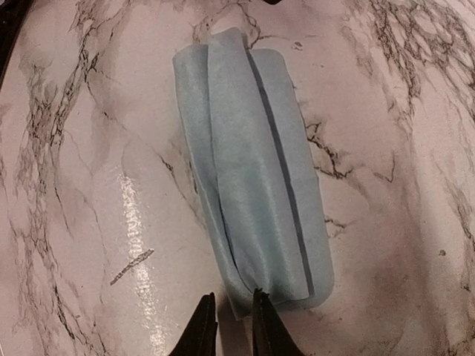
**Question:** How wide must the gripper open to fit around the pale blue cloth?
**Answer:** 5.5 cm

